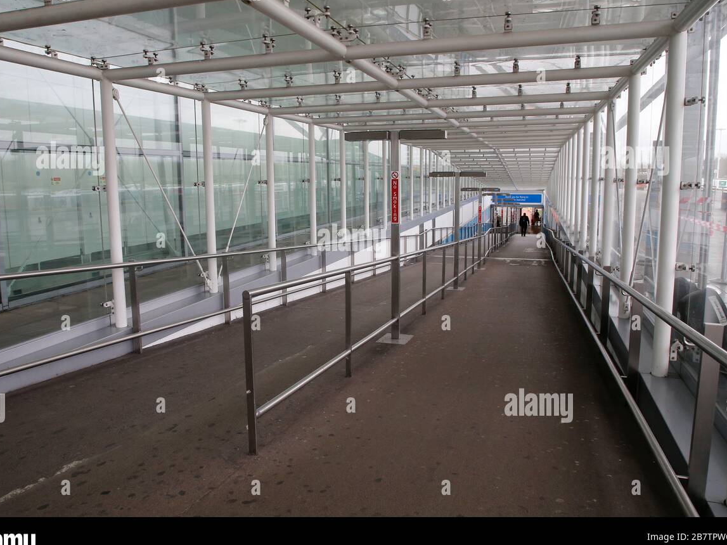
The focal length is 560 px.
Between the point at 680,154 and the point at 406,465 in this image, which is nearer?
the point at 406,465

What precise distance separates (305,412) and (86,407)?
1495 millimetres

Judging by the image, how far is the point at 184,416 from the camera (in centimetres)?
362

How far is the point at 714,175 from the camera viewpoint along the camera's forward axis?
12.4ft

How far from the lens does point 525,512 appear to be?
251cm

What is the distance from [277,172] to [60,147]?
14.6 ft

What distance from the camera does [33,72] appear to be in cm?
617

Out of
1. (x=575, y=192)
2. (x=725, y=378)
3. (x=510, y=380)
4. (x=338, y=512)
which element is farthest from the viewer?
(x=575, y=192)

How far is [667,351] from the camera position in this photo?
3.73 meters

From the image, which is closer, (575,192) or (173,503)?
(173,503)

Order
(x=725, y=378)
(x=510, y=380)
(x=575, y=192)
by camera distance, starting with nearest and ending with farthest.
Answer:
(x=725, y=378)
(x=510, y=380)
(x=575, y=192)

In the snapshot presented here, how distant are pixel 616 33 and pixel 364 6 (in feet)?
6.04

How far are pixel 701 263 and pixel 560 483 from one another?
2.17m

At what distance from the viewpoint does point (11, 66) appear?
235 inches

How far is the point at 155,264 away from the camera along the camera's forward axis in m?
5.27

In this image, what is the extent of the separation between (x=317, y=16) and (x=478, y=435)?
3.15 metres

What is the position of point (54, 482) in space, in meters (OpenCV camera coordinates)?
(-1.53, 1.04, 2.76)

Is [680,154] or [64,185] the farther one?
[64,185]

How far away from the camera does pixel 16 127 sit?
19.6 ft

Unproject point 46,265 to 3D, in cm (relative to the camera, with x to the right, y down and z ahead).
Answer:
(-359, -8, 630)

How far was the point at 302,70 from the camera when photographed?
6047 millimetres

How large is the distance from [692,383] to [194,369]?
3603mm

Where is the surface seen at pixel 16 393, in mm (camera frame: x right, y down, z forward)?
(-2530, 879, 4056)
